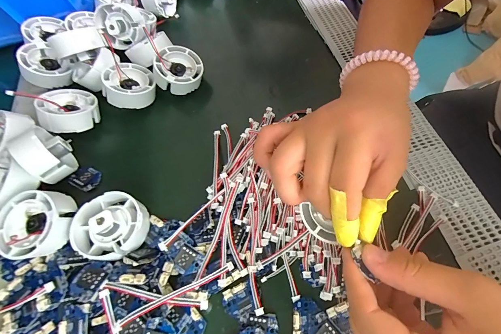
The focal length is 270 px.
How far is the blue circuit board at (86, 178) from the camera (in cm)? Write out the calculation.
Opposite edges: (67, 179), (101, 179)
True size ≈ 3.5 cm
Apparent size = 101 - 67 = 34 px
Distance from the camera = focal length · true size / apparent size = 270 · 3.5 / 34 = 27.8 cm
